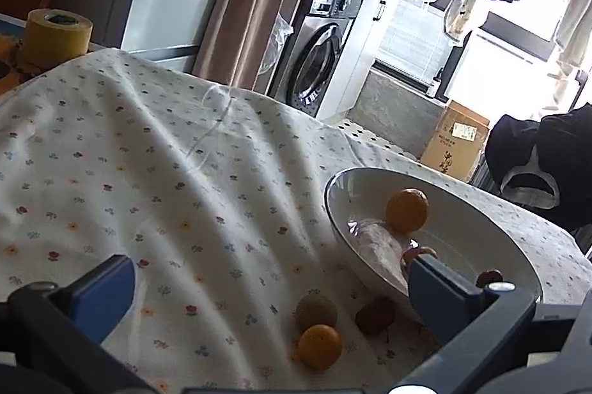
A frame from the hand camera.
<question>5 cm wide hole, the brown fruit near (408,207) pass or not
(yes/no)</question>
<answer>Yes.</answer>
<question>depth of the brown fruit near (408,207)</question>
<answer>40.4 cm.</answer>
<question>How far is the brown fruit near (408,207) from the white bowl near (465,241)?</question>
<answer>7.2 cm.</answer>
